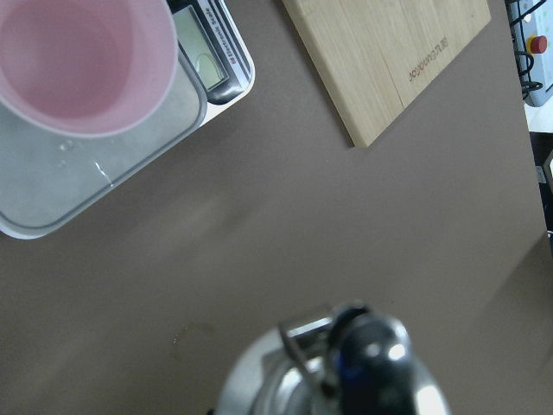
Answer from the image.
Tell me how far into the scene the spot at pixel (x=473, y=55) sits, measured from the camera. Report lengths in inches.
19.1
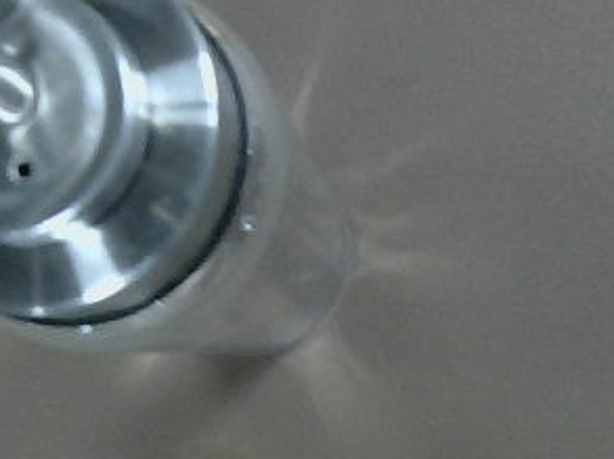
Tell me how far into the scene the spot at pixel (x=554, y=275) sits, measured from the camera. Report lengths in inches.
10.9
